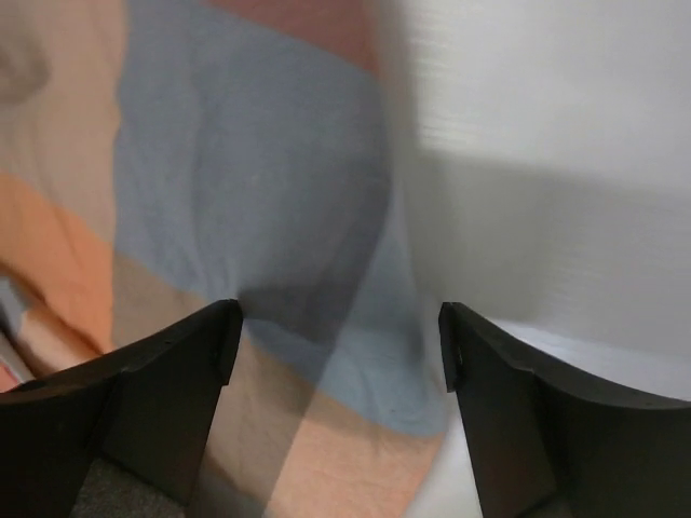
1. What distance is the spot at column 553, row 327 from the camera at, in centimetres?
about 14.3 centimetres
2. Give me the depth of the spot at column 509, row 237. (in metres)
about 0.137 metres
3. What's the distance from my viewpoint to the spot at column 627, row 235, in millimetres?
about 127 millimetres
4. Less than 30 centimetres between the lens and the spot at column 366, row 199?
yes
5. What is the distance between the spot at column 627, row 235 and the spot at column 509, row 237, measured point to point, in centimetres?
about 3.4 centimetres
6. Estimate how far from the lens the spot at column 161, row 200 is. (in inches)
about 6.6 inches
